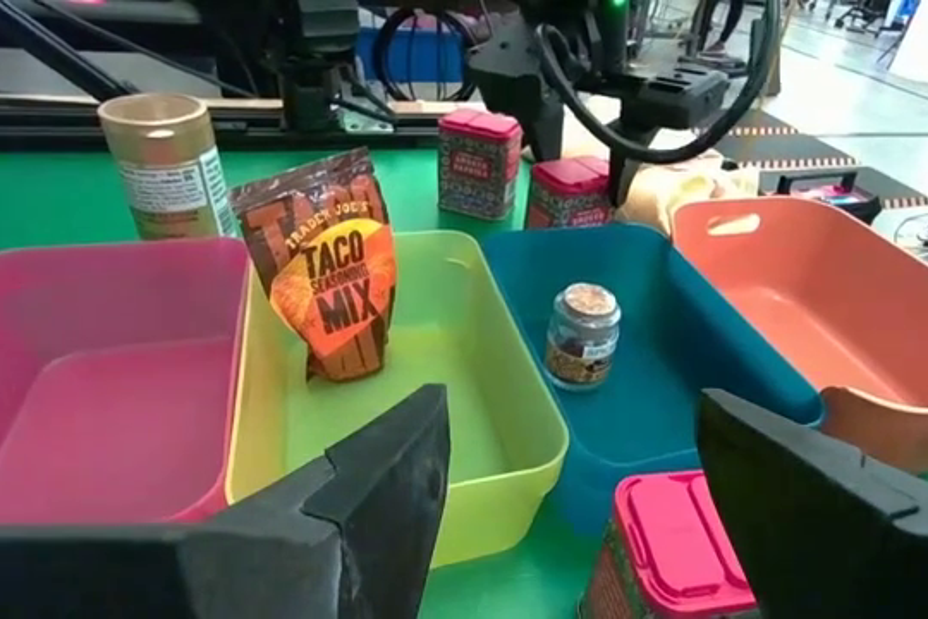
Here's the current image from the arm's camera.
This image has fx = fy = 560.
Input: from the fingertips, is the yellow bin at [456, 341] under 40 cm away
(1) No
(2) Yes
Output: 2
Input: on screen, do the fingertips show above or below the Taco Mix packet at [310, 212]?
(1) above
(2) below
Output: 2
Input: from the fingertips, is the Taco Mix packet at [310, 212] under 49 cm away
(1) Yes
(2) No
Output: 1
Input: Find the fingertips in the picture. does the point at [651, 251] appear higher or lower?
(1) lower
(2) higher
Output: 2
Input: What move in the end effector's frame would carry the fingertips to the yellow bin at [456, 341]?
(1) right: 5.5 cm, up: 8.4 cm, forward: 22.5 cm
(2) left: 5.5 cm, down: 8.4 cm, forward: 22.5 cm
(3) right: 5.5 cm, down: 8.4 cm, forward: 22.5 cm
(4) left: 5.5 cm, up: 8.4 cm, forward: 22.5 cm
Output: 2
